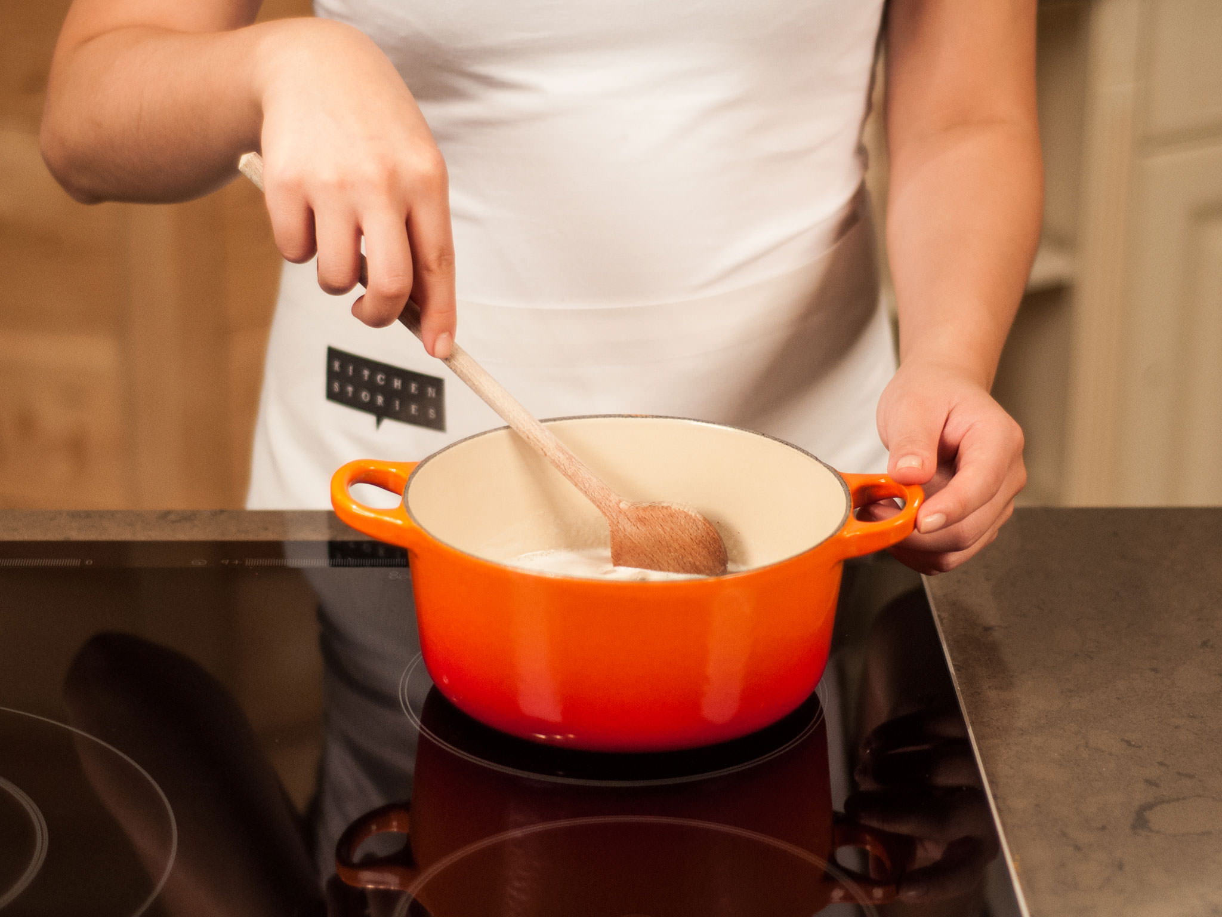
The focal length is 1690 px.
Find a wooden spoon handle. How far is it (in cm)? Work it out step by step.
Pixel: (490, 391)
Endpoints: (241, 160), (619, 513)
Size in pixels = sqrt((619 - 241)**2 + (513 - 160)**2) = 517 px
Physical size ~ 25.3 cm
Distance from the camera = focal length * physical size / size in pixels = 1690 * 25.3 / 517 = 82.7 cm
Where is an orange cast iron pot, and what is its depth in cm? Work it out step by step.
Pixel: (625, 626)
Endpoints: (336, 508), (908, 533)
Size in pixels = sqrt((908 - 336)**2 + (533 - 508)**2) = 573 px
Physical size ~ 24.7 cm
Distance from the camera = focal length * physical size / size in pixels = 1690 * 24.7 / 573 = 72.8 cm
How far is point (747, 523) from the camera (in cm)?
88.1
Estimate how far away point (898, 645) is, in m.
0.838
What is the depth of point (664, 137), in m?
1.070
